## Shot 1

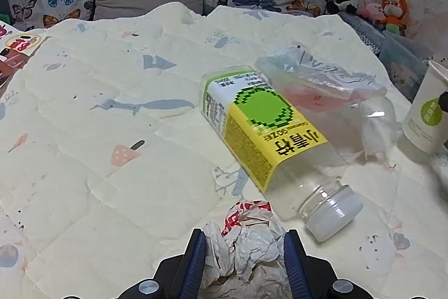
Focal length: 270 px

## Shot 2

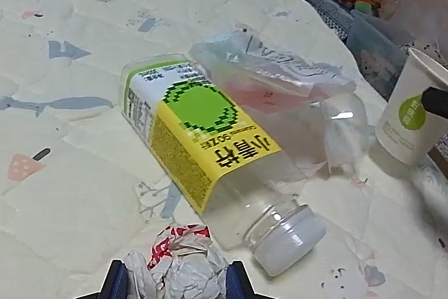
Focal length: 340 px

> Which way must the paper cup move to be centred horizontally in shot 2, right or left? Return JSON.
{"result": "left"}
